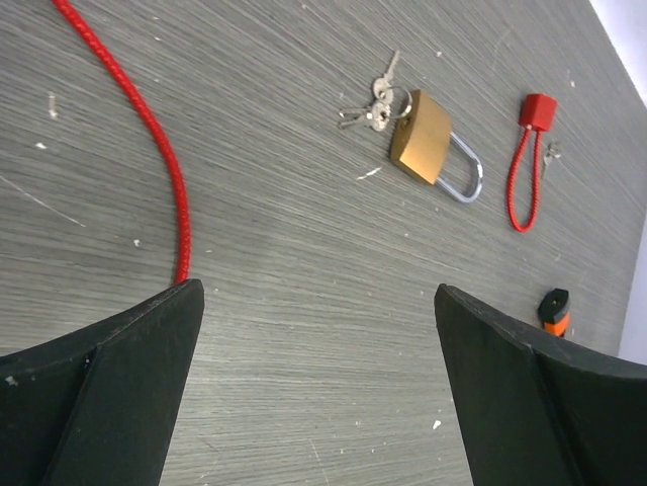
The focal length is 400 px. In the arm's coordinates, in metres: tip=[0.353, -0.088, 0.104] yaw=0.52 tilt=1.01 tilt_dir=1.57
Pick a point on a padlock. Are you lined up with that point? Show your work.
Padlock: at (423, 136)
Spot straight below the gripper: (218, 267)
Gap right in the image ≈ 0.146 m
Gap up in the image ≈ 0.089 m
Image right, in the arm's axes = (cos(yaw), sin(yaw)) = (cos(0.52), sin(0.52)) = (0.868, 0.497)
Image up, in the arm's axes = (-sin(yaw), cos(yaw)) = (-0.497, 0.868)
Move = gap right * image right + gap up * image up = 0.146 * (0.868, 0.497) + 0.089 * (-0.497, 0.868) = (0.082, 0.150) m
Goal = tip + move = (0.353, -0.088) + (0.082, 0.150) = (0.435, 0.062) m
Distance to move = sqrt(0.082^2 + 0.150^2) = 0.171 m
Lined up (within 0.02 m)? 0.171 >= 0.02, so no
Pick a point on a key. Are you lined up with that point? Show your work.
Key: at (382, 91)
Spot straight below the gripper: (218, 267)
Gap right in the image ≈ 0.117 m
Gap up in the image ≈ 0.118 m
Image right, in the arm's axes = (cos(yaw), sin(yaw)) = (cos(0.52), sin(0.52)) = (0.868, 0.497)
Image up, in the arm's axes = (-sin(yaw), cos(yaw)) = (-0.497, 0.868)
Move = gap right * image right + gap up * image up = 0.117 * (0.868, 0.497) + 0.118 * (-0.497, 0.868) = (0.043, 0.161) m
Goal = tip + move = (0.353, -0.088) + (0.043, 0.161) = (0.396, 0.073) m
Distance to move = sqrt(0.043^2 + 0.161^2) = 0.167 m
Lined up (within 0.02 m)? 0.167 >= 0.02, so no
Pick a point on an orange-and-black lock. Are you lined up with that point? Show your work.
Orange-and-black lock: at (553, 311)
Spot straight below the gripper: (218, 267)
Gap right in the image ≈ 0.400 m
Gap up in the image ≈ -0.072 m
Image right, in the arm's axes = (cos(yaw), sin(yaw)) = (cos(0.52), sin(0.52)) = (0.868, 0.497)
Image up, in the arm's axes = (-sin(yaw), cos(yaw)) = (-0.497, 0.868)
Move = gap right * image right + gap up * image up = 0.400 * (0.868, 0.497) + (-0.072) * (-0.497, 0.868) = (0.383, 0.136) m
Goal = tip + move = (0.353, -0.088) + (0.383, 0.136) = (0.736, 0.048) m
Distance to move = sqrt(0.383^2 + 0.136^2) = 0.406 m
Lined up (within 0.02 m)? 0.406 >= 0.02, so no
